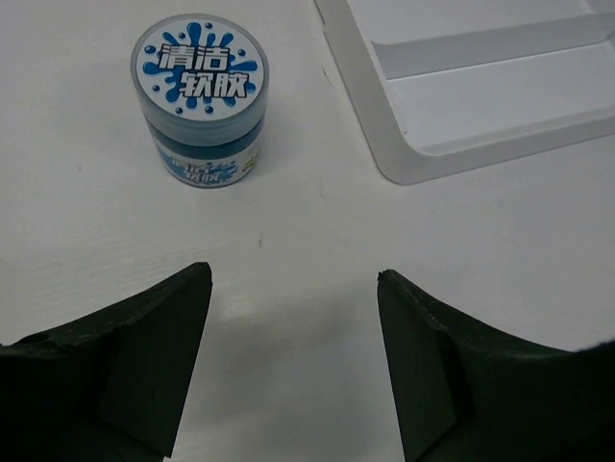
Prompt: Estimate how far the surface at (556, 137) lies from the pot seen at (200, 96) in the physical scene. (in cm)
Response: 24.7 centimetres

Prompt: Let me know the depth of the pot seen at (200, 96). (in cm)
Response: 17.2 centimetres

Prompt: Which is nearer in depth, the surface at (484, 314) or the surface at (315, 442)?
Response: the surface at (315, 442)

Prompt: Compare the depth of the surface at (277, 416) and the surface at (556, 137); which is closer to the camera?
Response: the surface at (277, 416)

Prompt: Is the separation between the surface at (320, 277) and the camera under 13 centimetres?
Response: nope

